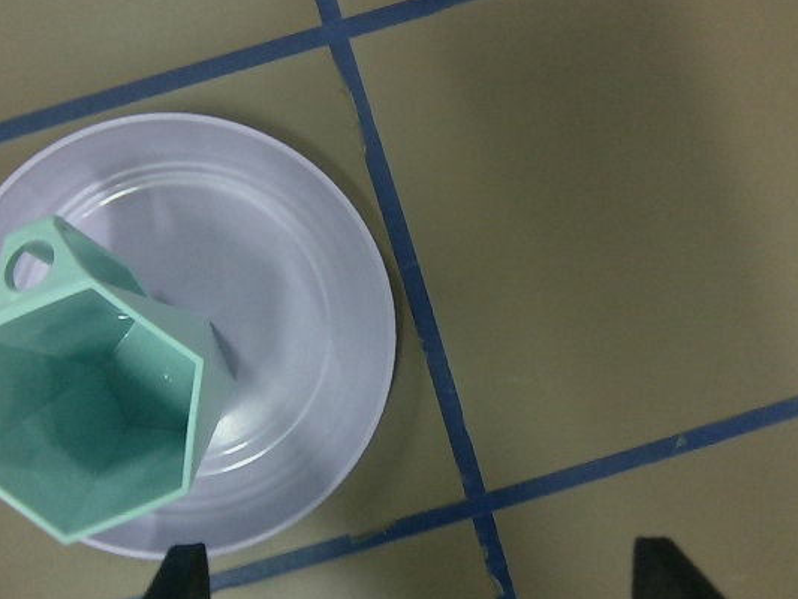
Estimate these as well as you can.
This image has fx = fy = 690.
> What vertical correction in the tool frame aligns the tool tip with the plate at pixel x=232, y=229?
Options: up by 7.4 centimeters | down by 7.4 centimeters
up by 7.4 centimeters
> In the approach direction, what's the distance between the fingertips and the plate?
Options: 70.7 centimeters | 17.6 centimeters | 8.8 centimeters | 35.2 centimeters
17.6 centimeters
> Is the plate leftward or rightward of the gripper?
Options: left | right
left
